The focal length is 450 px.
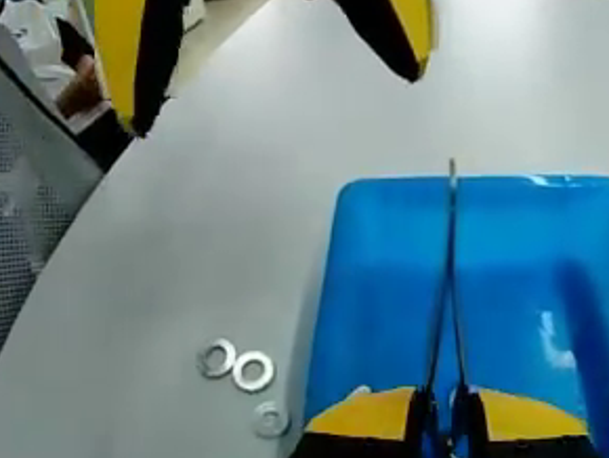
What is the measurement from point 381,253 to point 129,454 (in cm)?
14.8

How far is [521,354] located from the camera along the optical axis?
6.34 inches

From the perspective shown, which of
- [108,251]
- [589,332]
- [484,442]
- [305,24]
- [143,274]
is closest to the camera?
[484,442]

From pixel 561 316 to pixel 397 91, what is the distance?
23.7 centimetres

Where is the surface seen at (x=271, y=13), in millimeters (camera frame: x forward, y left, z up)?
(578, 62, 296)

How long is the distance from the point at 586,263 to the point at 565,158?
10.6cm

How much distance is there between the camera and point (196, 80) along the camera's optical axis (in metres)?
0.434

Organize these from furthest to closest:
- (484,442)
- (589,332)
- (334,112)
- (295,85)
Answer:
(295,85) > (334,112) > (589,332) > (484,442)

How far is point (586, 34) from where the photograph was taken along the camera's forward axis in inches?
15.75

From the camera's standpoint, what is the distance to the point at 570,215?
16.7cm

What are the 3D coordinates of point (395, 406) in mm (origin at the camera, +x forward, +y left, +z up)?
(101, -20, -44)

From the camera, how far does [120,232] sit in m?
0.275

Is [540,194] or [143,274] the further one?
[143,274]

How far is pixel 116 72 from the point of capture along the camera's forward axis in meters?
0.094

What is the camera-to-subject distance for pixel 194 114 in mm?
377

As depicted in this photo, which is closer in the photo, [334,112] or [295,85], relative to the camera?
[334,112]

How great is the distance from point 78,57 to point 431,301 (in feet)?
3.438

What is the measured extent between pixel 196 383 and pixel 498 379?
129mm

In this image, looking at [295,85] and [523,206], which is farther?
[295,85]

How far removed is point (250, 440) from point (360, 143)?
8.03 inches

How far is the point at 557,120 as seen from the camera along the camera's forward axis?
281mm

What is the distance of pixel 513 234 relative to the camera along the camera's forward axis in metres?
0.179

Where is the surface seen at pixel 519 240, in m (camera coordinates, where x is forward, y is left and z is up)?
(0.180, -0.095, -0.006)
